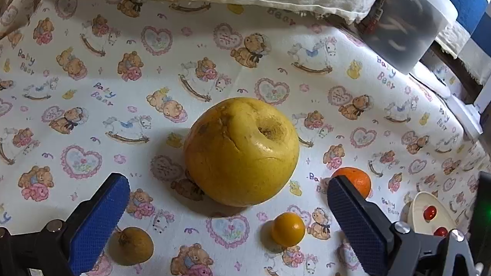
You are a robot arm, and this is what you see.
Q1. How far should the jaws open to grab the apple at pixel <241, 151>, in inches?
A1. Around 3.2 inches

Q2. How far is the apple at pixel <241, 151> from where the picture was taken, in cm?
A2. Around 15.1 centimeters

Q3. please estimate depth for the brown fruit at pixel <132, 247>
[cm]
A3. Around 11.7 centimeters

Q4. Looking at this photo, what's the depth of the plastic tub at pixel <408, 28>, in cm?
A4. Around 18.9 centimeters

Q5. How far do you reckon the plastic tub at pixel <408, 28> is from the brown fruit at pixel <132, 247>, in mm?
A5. Around 316 millimeters

